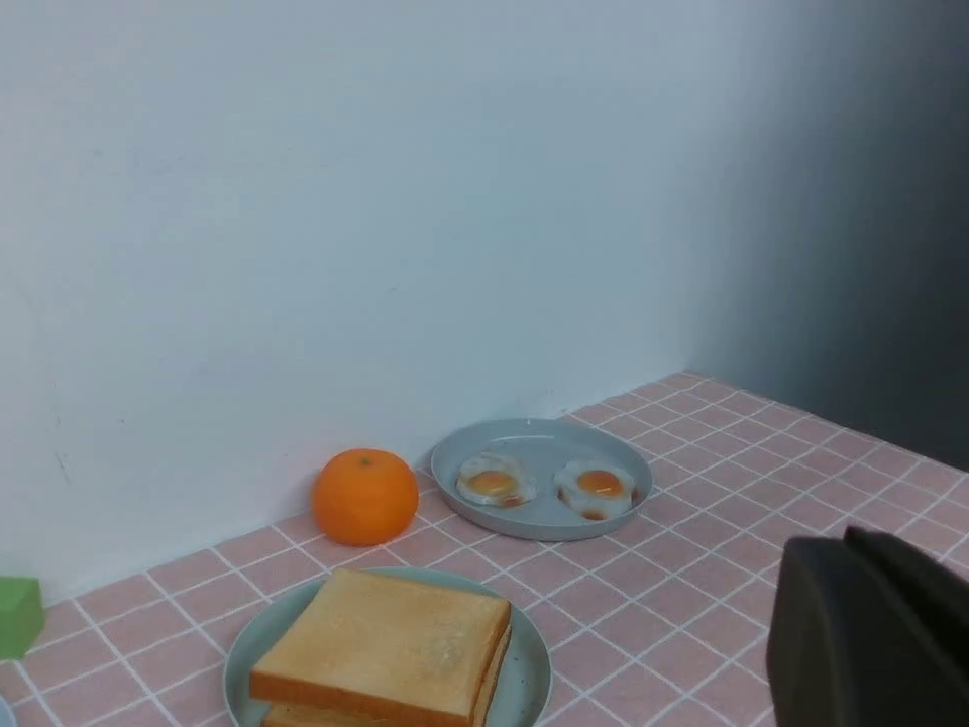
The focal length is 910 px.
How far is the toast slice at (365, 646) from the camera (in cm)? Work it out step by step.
True size ~ 12.0 cm
Opposite edges: (286, 632), (490, 668)
Apparent size = sqrt((490 - 286)**2 + (668 - 632)**2) = 207 px
Distance = focal length * true size / apparent size = 910 * 12.0 / 207 = 52.8 cm
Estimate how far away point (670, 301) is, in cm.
99.1
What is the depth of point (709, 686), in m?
0.598
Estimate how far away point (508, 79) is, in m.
0.730
